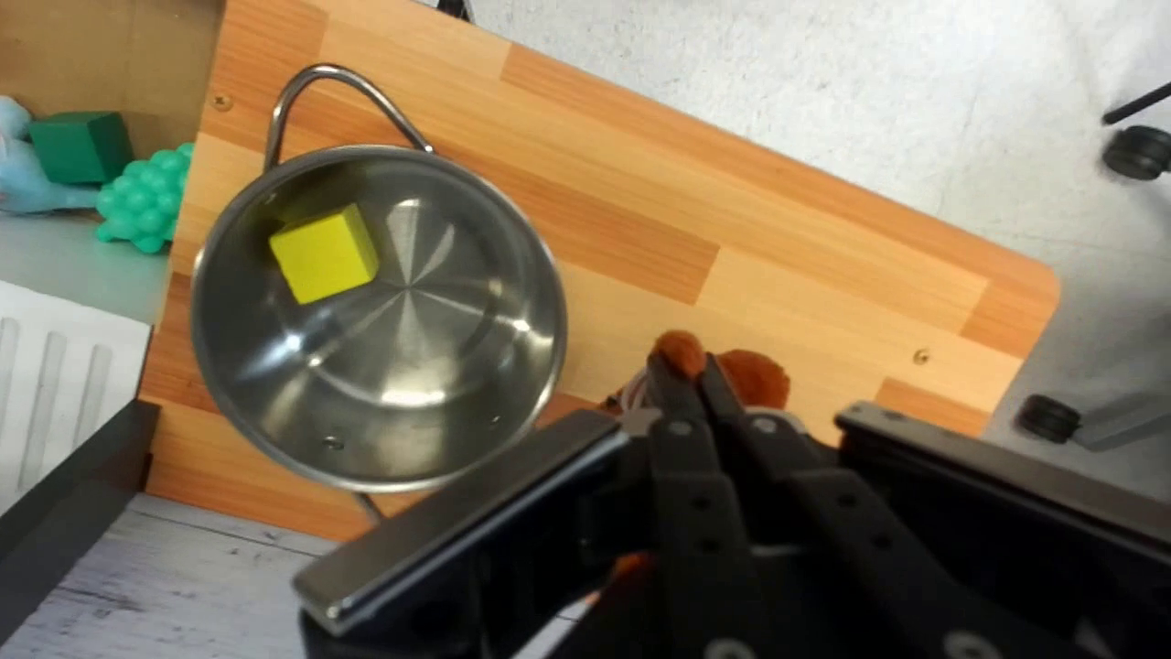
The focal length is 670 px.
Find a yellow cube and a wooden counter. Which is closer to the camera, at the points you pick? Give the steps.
Yellow cube: at (323, 257), depth: about 26.5 cm
Wooden counter: at (804, 303), depth: about 31.8 cm
Depths: 26.5 < 31.8
Closer to the camera: yellow cube
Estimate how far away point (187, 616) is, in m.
0.268
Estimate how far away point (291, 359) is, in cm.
28.1
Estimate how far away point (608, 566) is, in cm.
12.4
